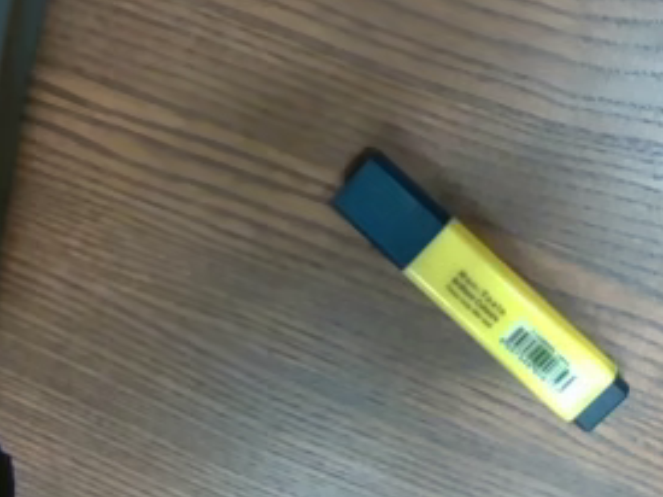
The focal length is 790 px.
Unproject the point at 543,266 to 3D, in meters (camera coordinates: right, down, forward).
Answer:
(0.072, 0.006, 0.260)

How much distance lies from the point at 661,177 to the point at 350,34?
11.3 centimetres

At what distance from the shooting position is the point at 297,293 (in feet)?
0.921

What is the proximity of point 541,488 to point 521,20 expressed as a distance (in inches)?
6.40

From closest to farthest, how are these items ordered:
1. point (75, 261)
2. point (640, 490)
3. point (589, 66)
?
point (589, 66)
point (640, 490)
point (75, 261)

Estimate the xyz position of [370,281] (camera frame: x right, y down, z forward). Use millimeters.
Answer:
(14, 11, 274)

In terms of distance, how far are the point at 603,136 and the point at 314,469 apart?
0.157 metres

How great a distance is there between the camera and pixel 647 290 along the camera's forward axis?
10.01 inches

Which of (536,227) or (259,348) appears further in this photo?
(259,348)

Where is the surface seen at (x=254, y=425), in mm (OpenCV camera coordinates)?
(-27, 64, 295)

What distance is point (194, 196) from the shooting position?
11.09 inches

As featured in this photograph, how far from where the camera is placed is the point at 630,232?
0.825ft

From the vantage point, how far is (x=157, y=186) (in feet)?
0.932

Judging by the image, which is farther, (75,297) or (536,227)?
(75,297)

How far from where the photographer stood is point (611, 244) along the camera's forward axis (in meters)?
0.254

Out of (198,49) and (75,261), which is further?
(75,261)

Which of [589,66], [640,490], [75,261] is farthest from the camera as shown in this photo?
[75,261]

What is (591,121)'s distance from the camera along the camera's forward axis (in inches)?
9.74

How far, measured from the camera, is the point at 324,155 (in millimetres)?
269

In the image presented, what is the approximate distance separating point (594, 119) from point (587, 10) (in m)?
0.035

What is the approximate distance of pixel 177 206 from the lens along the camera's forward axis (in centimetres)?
28.4

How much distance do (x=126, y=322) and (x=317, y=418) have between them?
0.077 metres

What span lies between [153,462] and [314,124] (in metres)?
0.141
